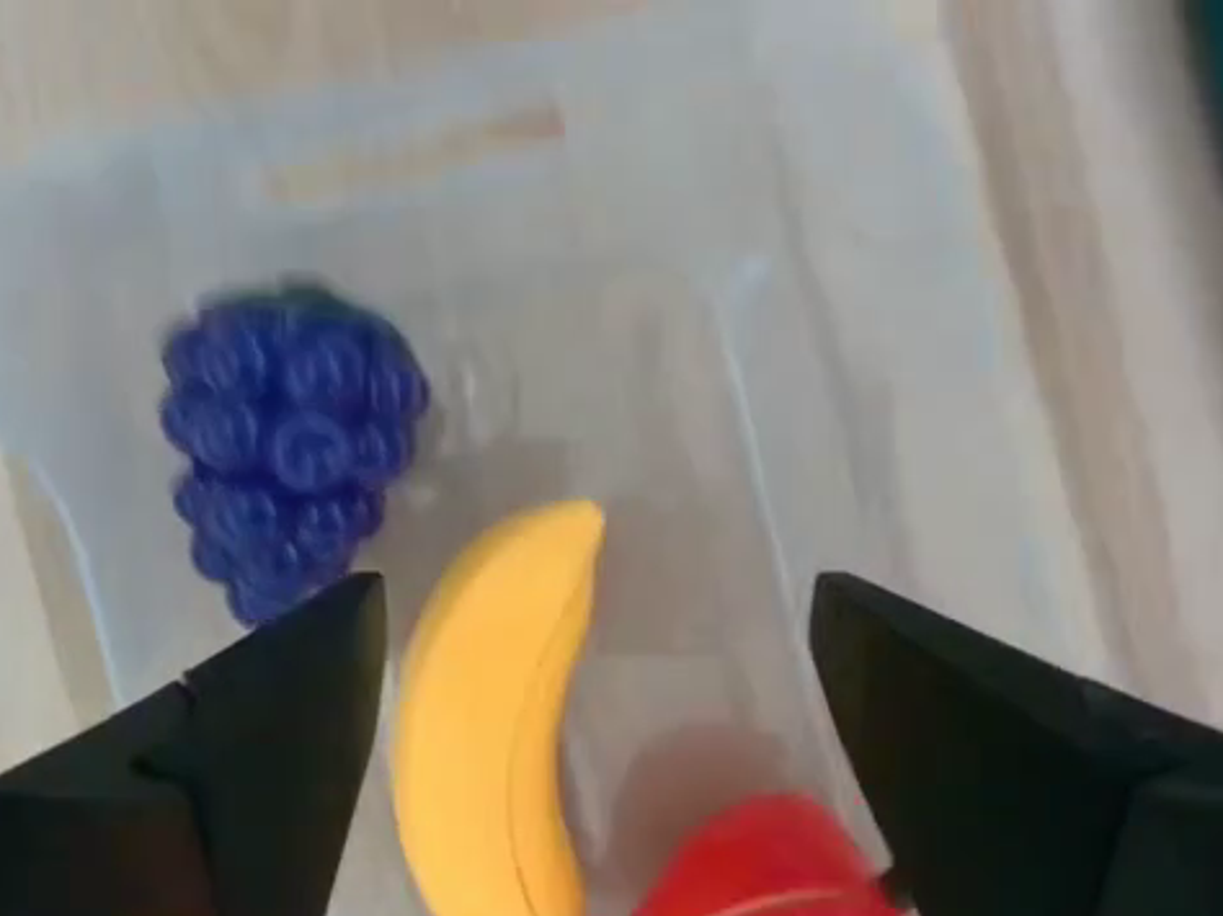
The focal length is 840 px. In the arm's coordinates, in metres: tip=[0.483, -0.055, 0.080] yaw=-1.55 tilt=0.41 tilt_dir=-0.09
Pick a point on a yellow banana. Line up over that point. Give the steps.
Yellow banana: at (509, 607)
Where the gripper would land: (571, 588)
Gap right in the picture ≈ -0.012 m
Gap up in the picture ≈ -0.004 m
Picture right, in the arm's axes = (cos(yaw), sin(yaw)) = (cos(-1.55), sin(-1.55)) = (0.021, -1.000)
Picture up, in the arm's axes = (-sin(yaw), cos(yaw)) = (1.000, 0.021)
Move = gap right × picture right + gap up × picture up = -0.012 × (0.021, -1.000) + (-0.004) × (1.000, 0.021) = (-0.004, 0.012) m
New position = tip + move = (0.483, -0.055) + (-0.004, 0.012) = (0.479, -0.043) m
Distance to move = √((-0.004)² + 0.012²) = 0.013 m
Lined up before moving (within 0.02 m)? 0.013 < 0.02, so yes
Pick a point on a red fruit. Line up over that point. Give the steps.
Red fruit: at (767, 873)
Where the gripper would land: (571, 588)
Gap right in the picture ≈ 0.034 m
Gap up in the picture ≈ -0.051 m
Picture right, in the arm's axes = (cos(yaw), sin(yaw)) = (cos(-1.55), sin(-1.55)) = (0.021, -1.000)
Picture up, in the arm's axes = (-sin(yaw), cos(yaw)) = (1.000, 0.021)
Move = gap right × picture right + gap up × picture up = 0.034 × (0.021, -1.000) + (-0.051) × (1.000, 0.021) = (-0.050, -0.035) m
New position = tip + move = (0.483, -0.055) + (-0.050, -0.035) = (0.433, -0.090) m
Distance to move = √((-0.050)² + (-0.035)²) = 0.061 m
Lined up before moving (within 0.02 m)? 0.061 ≥ 0.02, so no
